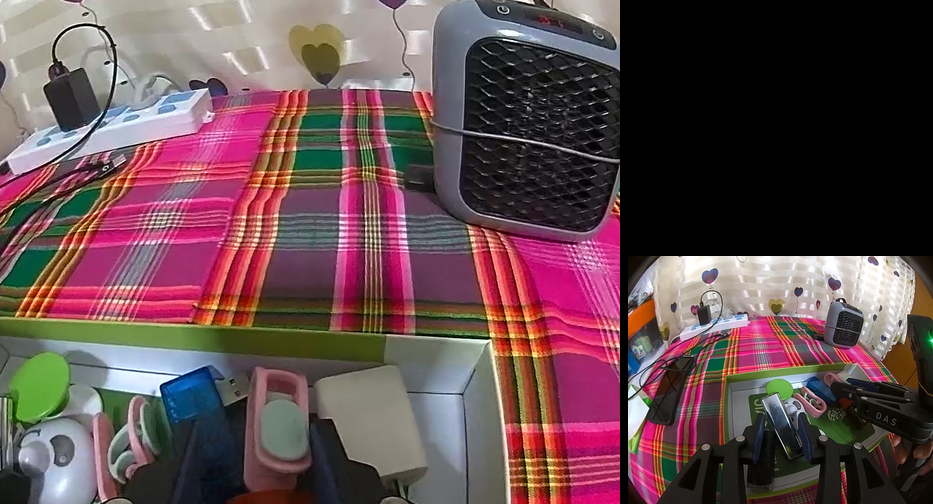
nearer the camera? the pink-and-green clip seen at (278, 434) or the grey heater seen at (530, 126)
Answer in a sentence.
Between the pink-and-green clip seen at (278, 434) and the grey heater seen at (530, 126), the one closer to the camera is the pink-and-green clip.
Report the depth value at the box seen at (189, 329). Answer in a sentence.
The distance from the camera to the box seen at (189, 329) is 14.0 centimetres.
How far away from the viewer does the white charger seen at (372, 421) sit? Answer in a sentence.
The white charger seen at (372, 421) has a depth from the camera of 12.2 centimetres.
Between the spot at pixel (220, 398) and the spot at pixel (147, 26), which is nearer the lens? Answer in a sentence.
Looking at the spot at pixel (147, 26) and the spot at pixel (220, 398), the camera sits closer to the spot at pixel (220, 398).
